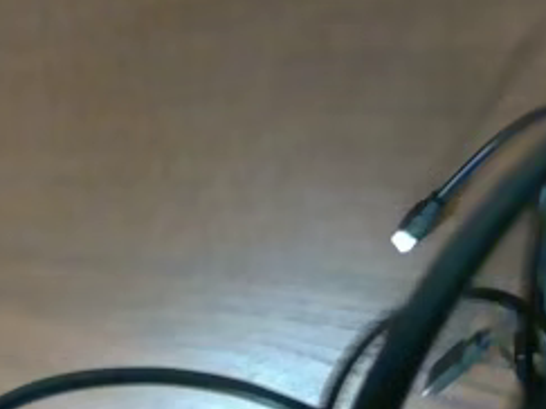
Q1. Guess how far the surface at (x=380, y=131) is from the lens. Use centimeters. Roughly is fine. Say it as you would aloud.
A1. Twenty-eight centimetres

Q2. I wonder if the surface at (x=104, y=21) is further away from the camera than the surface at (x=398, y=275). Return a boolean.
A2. True

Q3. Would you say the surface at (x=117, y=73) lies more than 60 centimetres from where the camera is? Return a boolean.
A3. False

